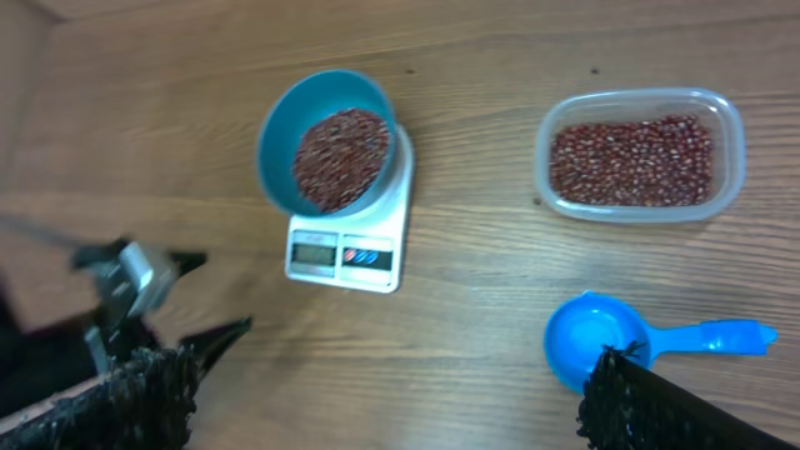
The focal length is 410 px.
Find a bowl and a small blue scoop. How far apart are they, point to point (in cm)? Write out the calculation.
Bowl: at (634, 105), depth: about 36.9 cm
Small blue scoop: at (593, 323), depth: about 38.6 cm
Offset across the image: about 20.6 cm
Depth offset = 38.6 - 36.9 = 1.7 cm
Straight-line distance = sqrt(offset across the image^2 + depth offset^2) = sqrt(20.6^2 + 1.7^2) = 20.7 cm
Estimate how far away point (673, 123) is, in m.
0.37
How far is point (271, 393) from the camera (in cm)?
50.8
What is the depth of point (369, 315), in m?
0.48
